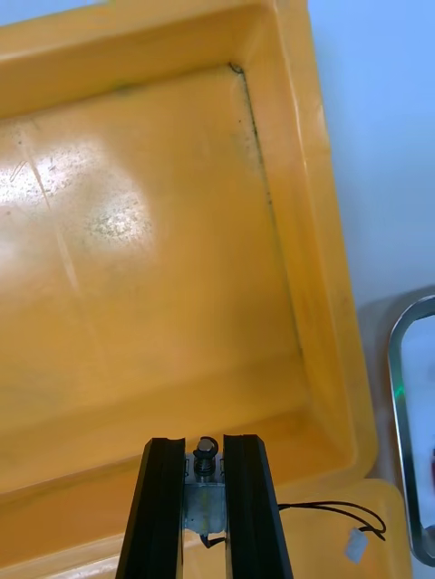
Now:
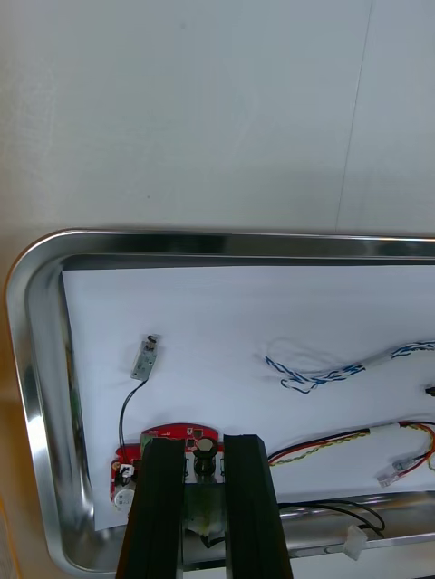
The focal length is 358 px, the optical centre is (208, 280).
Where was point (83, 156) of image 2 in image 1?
[398, 251]
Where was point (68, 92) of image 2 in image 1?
[387, 216]
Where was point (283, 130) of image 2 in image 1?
out of view
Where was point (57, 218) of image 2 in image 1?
[385, 293]
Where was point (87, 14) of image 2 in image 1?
[395, 171]
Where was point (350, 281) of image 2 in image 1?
out of view
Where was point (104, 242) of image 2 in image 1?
out of view
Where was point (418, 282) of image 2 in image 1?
out of view
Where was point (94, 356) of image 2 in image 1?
[414, 382]
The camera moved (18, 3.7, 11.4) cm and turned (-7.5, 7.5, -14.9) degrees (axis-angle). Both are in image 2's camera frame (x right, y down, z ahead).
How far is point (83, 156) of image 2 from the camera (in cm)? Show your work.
Same point in image 1: (398, 251)
Lens distortion: small
Corrected for the turn = (398, 251) rotated by (7.5, -7.5, 14.9) degrees = (350, 249)
Disparity in x = 350 - 83 = 267 px
Pixels from centre = 350 - 208 = 142 px
Depth = (focal length * move right - pixels from centre * move ahead) / disparity = (358 * 18 - 142 * 11.4) / 267 = (6444 - 1618.8) / 267 = 4825.2 / 267 = 18.1 cm
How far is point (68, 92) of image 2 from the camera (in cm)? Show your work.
Same point in image 1: (387, 216)
Lens distortion: small
Corrected for the turn = (387, 216) rotated by (7.5, -7.5, 14.9) degrees = (351, 213)
Disparity in x = 351 - 68 = 283 px
Pixels from centre = 351 - 208 = 143 px
Depth = (focal length * move right - pixels from centre * move ahead) / disparity = (358 * 18 - 143 * 11.4) / 283 = (6444 - 1630.2) / 283 = 4813.8 / 283 = 17.0 cm
